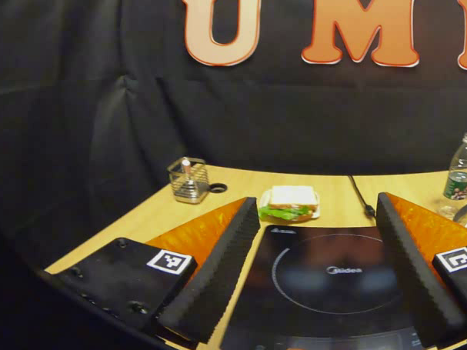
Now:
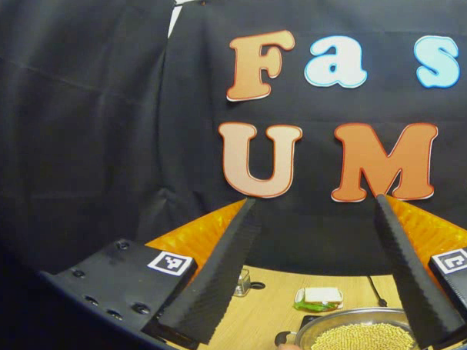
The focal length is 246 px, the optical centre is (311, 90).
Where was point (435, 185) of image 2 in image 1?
[420, 51]
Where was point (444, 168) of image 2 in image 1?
[428, 34]
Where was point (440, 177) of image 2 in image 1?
[424, 45]
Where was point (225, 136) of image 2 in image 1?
[189, 3]
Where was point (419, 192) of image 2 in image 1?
[403, 58]
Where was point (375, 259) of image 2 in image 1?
[357, 149]
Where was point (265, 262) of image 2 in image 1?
[228, 155]
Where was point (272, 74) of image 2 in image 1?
out of view
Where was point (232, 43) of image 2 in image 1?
out of view
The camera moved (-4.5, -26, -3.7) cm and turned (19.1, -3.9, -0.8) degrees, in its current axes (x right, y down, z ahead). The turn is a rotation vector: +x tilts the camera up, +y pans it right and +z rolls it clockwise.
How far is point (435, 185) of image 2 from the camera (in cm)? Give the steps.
Match in image 1: (420, 51)
Lens distortion: too large to triangulate
Depth ~ 71.8 cm
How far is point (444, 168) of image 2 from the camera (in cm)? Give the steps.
Match in image 1: (428, 34)
Lens distortion: too large to triangulate
Depth ~ 72.8 cm
